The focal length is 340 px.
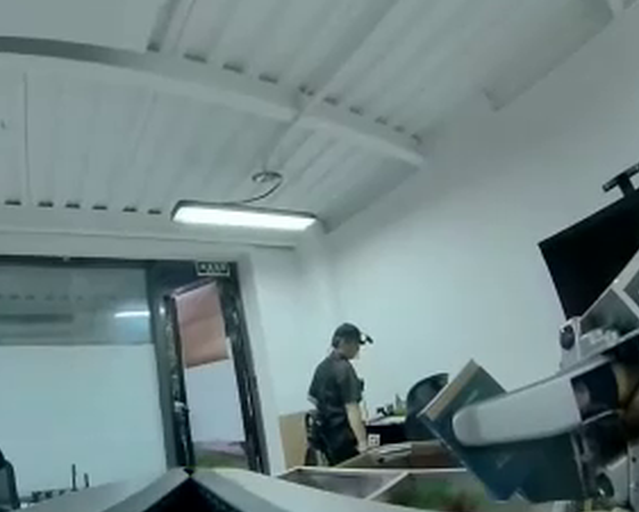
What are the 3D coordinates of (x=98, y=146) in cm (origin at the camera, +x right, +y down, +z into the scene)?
(-147.5, -82.4, 202.6)

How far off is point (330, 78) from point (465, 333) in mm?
2245

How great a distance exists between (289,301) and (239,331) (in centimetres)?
68.0

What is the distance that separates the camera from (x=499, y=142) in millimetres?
2845

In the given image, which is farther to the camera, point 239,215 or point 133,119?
point 239,215

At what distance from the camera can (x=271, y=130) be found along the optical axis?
2565mm

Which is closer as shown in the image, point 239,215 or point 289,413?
point 239,215

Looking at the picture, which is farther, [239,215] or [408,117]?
[408,117]

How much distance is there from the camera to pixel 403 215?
347.3 cm

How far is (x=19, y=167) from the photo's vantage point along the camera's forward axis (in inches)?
71.44

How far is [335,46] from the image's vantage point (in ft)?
6.798

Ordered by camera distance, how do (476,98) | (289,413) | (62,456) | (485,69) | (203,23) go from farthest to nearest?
(289,413)
(476,98)
(485,69)
(62,456)
(203,23)

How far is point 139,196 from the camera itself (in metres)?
2.705

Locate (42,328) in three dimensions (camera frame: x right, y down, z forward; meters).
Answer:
(-2.316, 0.595, 2.218)

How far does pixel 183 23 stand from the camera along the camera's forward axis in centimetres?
154.5

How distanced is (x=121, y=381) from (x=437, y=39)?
141.47 inches

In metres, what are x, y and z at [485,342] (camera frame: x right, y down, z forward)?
(1.394, 0.670, 2.859)

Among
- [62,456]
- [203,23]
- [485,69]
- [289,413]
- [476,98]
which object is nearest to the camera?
[203,23]

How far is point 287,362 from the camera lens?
3.553 metres

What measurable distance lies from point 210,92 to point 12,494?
2575 millimetres

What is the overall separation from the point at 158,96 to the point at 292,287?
262.0 cm

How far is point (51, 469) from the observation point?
1807 mm

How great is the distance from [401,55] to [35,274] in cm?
341.9
